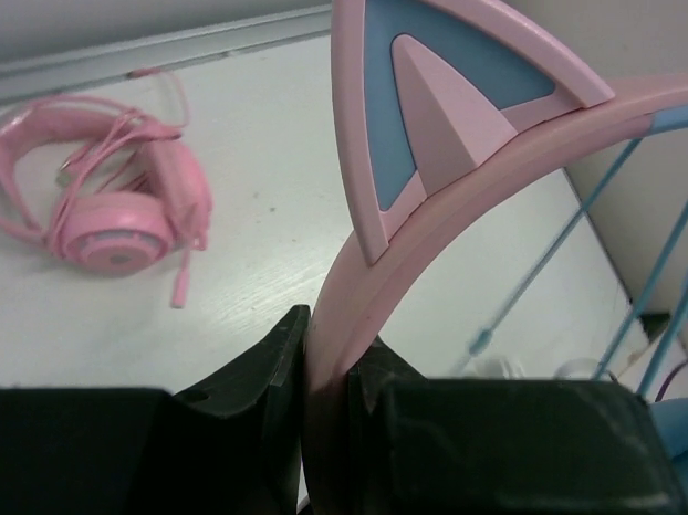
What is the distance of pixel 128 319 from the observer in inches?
17.80

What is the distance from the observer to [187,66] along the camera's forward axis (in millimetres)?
538

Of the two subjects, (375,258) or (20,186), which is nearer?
(375,258)

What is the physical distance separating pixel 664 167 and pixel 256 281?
0.684 metres

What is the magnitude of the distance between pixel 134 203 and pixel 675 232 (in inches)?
32.42

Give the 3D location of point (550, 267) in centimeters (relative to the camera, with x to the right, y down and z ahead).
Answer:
(34.4, 1.8, 71.8)

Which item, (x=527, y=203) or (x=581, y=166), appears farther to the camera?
(x=581, y=166)

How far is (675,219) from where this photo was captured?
725mm

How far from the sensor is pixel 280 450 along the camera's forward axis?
81 mm

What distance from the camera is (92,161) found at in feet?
1.307

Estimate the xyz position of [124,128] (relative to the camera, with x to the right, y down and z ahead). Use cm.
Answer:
(-21.9, -12.9, 43.1)

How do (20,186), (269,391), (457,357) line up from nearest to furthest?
(269,391) → (20,186) → (457,357)

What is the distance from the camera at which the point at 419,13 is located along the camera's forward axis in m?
0.082

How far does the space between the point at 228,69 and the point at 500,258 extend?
47.8 centimetres

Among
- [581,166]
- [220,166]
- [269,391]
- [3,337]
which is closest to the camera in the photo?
[269,391]

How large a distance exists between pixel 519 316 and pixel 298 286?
1.179 ft

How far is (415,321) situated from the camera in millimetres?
591

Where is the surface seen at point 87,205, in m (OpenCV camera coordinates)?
(-0.222, -0.045, 0.372)

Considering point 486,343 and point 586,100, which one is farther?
point 486,343

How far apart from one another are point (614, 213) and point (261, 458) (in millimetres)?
911

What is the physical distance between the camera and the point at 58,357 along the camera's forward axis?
0.420m

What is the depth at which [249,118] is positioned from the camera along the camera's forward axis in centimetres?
55.5

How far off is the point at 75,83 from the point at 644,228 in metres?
0.905
